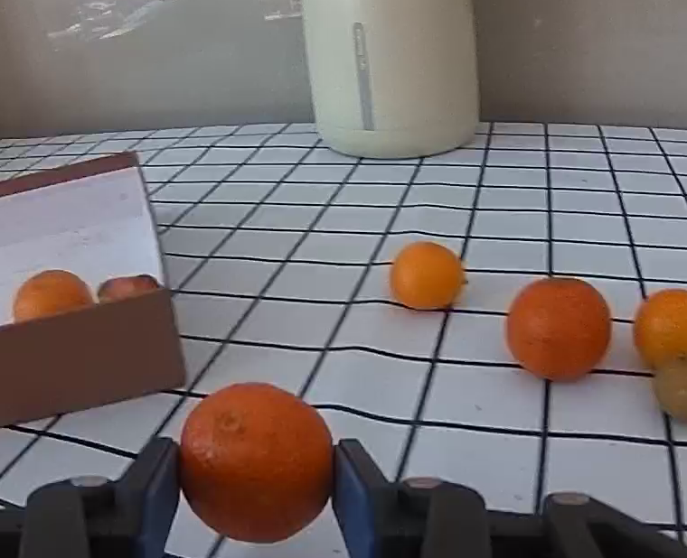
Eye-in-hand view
Input: the point at <4, 301> vs the point at <415, 37>, which is further away
Return JSON.
Output: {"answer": "point at <415, 37>"}
Input: What distance is the point at <640, 451> from the camera at? In millimetres, please. Roughly is fine. Return JSON.
Output: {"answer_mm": 214}
Input: Measure the point at <4, 301> to the point at <640, 451>, straight line. In millimetres, please. Roughly is fine. Return JSON.
Output: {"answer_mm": 329}
Input: The point at <536, 154> is how far from the camera? In millimetres, please. Roughly is fine. Return JSON.
Output: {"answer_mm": 487}
Input: Measure the point at <536, 154> to the point at <415, 37>, straight line. In millimetres, please. Roughly is fine. Return JSON.
Output: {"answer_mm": 124}
